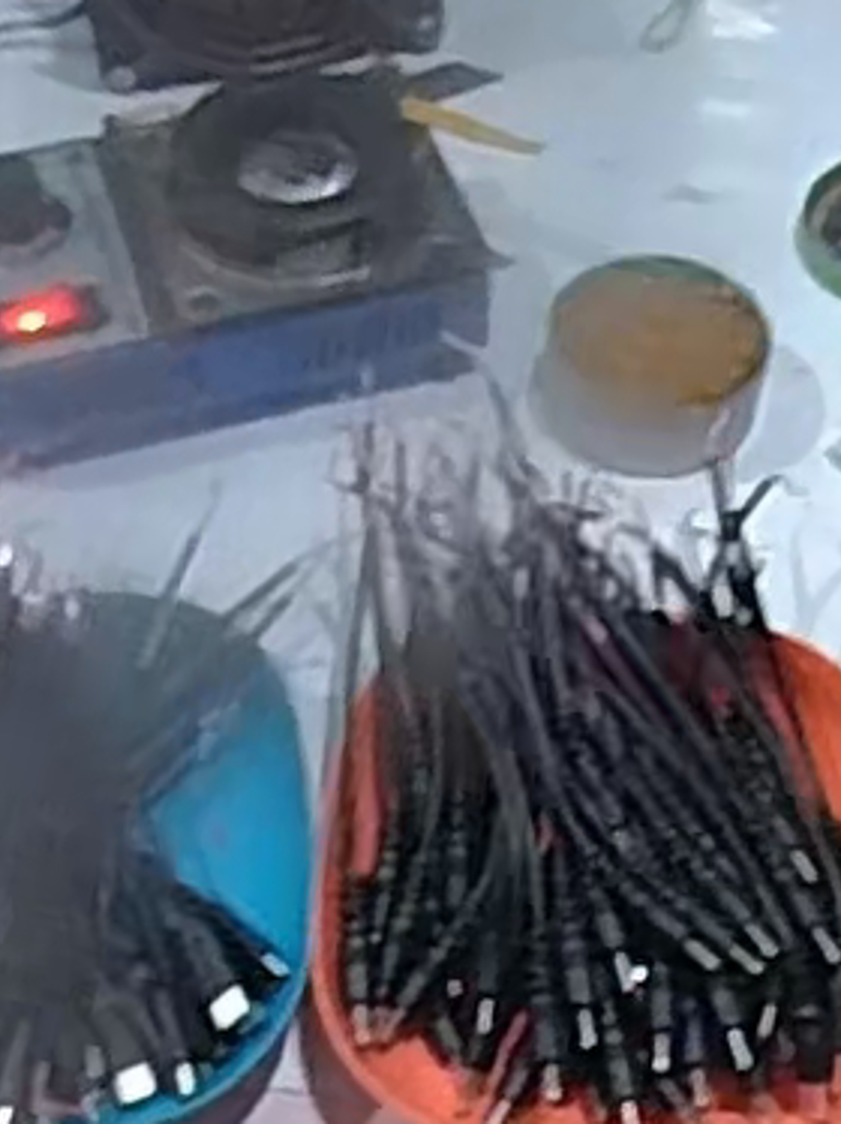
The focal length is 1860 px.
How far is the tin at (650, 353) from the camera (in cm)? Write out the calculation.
Opposite edges: (532, 368), (767, 368)
Real size ≈ 6.8 cm
Size in pixels = 767 − 532 = 235 px
Depth = focal length × real size ÷ size in pixels = 1860 × 6.8 ÷ 235 = 53.8 cm
